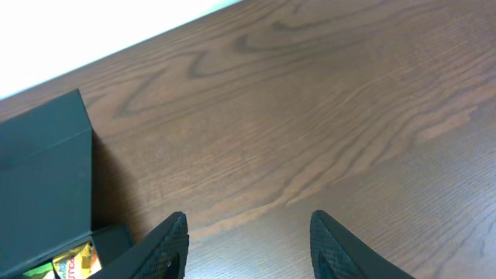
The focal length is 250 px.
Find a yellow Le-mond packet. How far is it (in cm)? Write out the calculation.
Position in the image: (73, 262)
Endpoints: (53, 260), (90, 260)
Span in the image = 90 - 53 = 37 px
Actual span ≈ 5.2 cm
Depth = focal length · actual span / span in the image = 250 · 5.2 / 37 = 35.1 cm
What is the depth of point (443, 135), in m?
0.394
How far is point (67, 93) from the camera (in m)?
0.424
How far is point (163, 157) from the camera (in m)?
0.402
